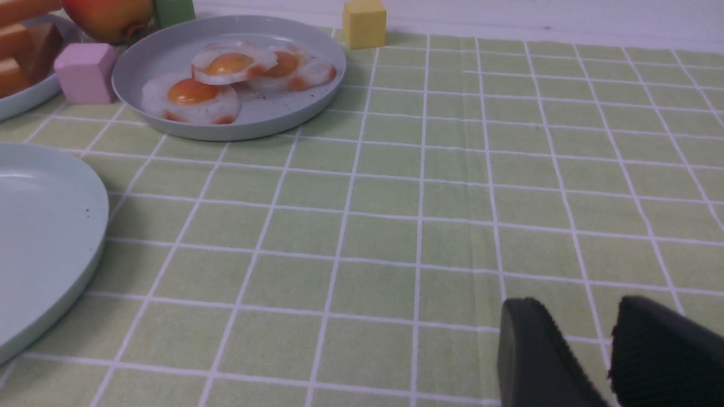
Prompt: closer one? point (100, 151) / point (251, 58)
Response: point (100, 151)

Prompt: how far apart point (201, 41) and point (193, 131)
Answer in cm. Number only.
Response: 15.8

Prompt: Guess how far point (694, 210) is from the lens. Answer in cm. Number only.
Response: 33.6

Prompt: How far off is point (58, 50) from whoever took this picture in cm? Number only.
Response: 45.9

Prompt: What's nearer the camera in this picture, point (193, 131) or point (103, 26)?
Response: point (193, 131)

